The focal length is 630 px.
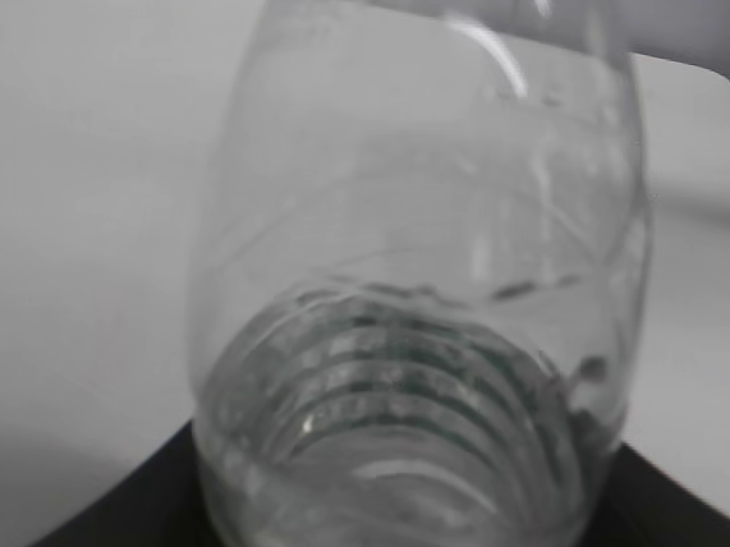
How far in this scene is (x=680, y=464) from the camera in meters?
0.20

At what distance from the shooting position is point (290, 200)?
11.61 inches

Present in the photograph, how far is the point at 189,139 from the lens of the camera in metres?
0.33

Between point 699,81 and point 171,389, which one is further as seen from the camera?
point 699,81

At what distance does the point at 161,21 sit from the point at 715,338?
43.2cm

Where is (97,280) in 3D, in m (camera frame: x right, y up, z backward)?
(-0.097, -0.002, -0.232)

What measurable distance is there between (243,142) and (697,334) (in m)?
0.23

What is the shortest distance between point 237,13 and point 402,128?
0.774 ft

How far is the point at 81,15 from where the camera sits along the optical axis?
46.3cm

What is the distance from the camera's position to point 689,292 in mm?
275

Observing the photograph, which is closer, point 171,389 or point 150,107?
point 171,389

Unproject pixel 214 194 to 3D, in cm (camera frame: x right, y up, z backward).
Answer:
(-7.0, 3.6, -29.1)

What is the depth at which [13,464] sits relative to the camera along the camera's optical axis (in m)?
0.17

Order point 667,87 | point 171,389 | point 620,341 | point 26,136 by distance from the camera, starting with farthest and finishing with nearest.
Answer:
point 667,87, point 26,136, point 620,341, point 171,389

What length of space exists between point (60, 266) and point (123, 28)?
287 mm

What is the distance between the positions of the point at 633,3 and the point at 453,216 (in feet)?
1.40

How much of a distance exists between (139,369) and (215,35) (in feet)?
1.13

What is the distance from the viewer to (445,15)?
504 mm

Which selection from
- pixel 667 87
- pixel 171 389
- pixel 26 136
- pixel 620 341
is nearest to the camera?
pixel 171 389

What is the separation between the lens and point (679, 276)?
28.4cm

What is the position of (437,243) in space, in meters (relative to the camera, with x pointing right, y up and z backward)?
(0.033, 0.014, -0.281)

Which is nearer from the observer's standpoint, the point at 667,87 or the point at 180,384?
the point at 180,384

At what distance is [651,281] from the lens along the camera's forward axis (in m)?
0.28
